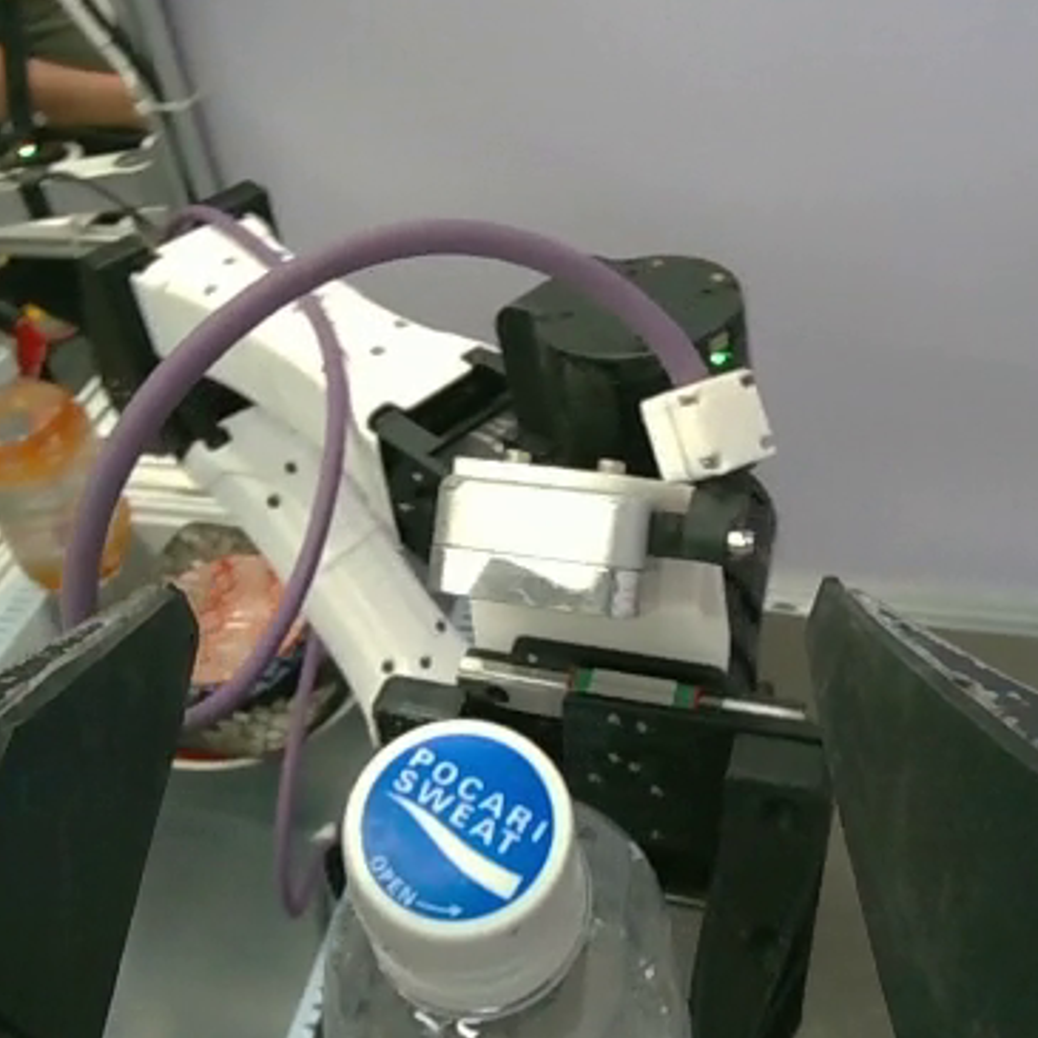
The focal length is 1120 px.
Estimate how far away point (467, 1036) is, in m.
0.16
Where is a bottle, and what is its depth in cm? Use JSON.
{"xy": [501, 951], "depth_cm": 13.4}
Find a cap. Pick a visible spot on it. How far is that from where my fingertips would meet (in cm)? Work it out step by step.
Where the fingertips would meet: at (500, 613), depth: about 14.9 cm
Cap: at (467, 891), depth: about 13.3 cm
Ahead = object depth - fingertip depth = 13.3 - 14.9 = -1.6 cm
Right of the fingertips: about -0.4 cm
Down from the fingertips: about 3.1 cm
Total distance = sqrt(ahead^2 + right^2 + down^2) = sqrt((-1.6)^2 + (-0.4)^2 + 3.1^2) = 3.5 cm
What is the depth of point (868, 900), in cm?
12.6
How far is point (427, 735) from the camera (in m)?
0.15
